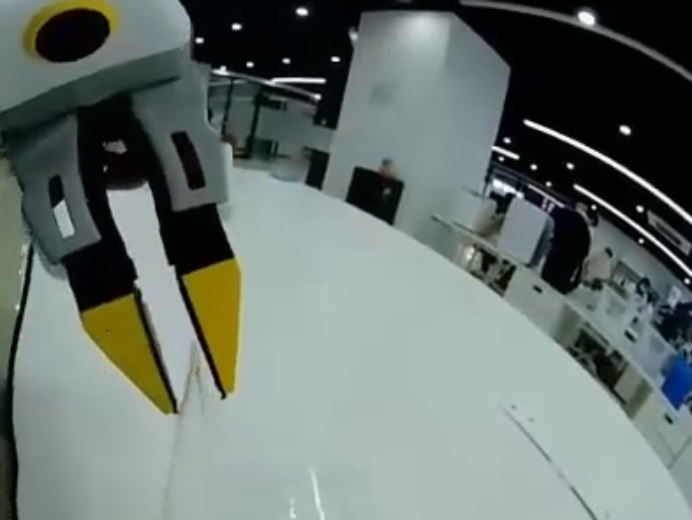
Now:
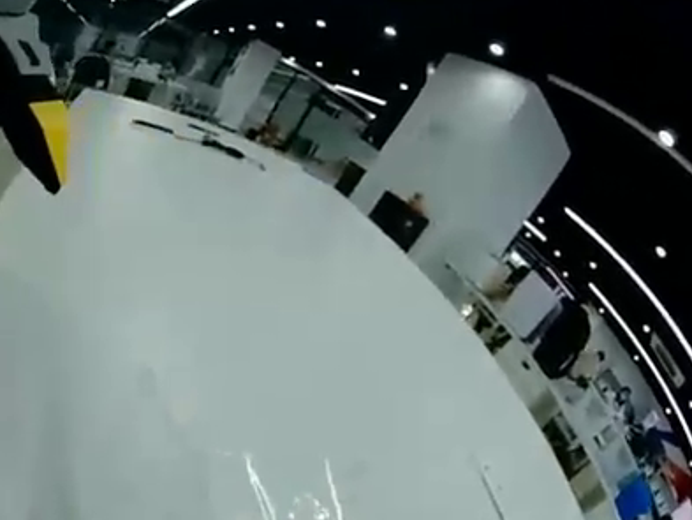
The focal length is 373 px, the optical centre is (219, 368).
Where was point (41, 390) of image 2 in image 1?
[112, 459]
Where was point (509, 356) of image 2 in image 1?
[519, 286]
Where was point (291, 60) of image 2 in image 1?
[222, 70]
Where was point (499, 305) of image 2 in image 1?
[495, 240]
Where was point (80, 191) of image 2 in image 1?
hidden
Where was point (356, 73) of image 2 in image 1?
[287, 61]
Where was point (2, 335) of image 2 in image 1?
[65, 425]
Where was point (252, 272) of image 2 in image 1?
[253, 301]
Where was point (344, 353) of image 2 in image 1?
[353, 347]
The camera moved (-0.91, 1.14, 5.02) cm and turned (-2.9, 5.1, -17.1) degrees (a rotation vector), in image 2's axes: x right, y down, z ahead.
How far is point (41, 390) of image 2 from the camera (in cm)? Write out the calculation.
Same point in image 1: (112, 459)
Lens distortion: too large to triangulate
Depth by eye ≈ 20.6 cm
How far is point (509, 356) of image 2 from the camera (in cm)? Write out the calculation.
Same point in image 1: (519, 286)
Lens distortion: too large to triangulate
Depth by eye ≈ 163.9 cm
